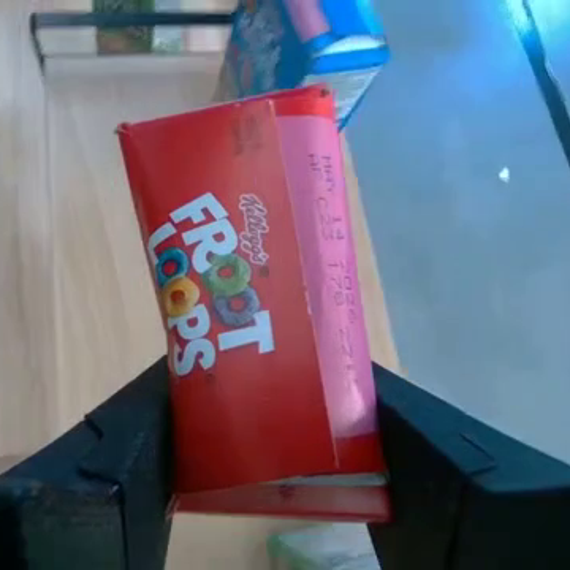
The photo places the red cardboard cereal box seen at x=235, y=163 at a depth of 9 centimetres.
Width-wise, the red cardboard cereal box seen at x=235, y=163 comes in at 3 centimetres.
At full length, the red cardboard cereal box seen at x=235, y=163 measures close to 7 centimetres.
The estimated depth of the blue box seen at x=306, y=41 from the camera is 21 centimetres.
